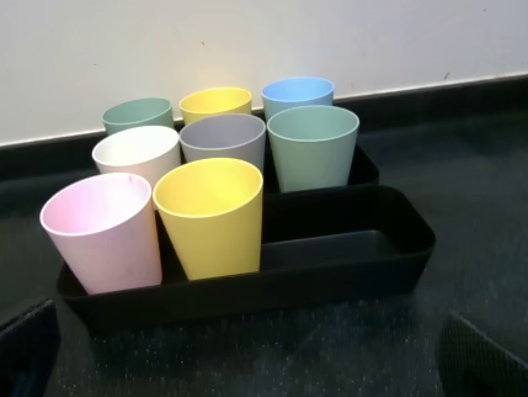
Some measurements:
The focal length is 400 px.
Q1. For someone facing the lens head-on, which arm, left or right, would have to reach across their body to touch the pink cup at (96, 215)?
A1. left

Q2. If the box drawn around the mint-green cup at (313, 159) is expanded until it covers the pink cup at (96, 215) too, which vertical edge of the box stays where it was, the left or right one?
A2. right

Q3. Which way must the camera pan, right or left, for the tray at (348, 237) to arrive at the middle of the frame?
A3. right

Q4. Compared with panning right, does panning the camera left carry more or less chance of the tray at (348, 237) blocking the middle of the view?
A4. less

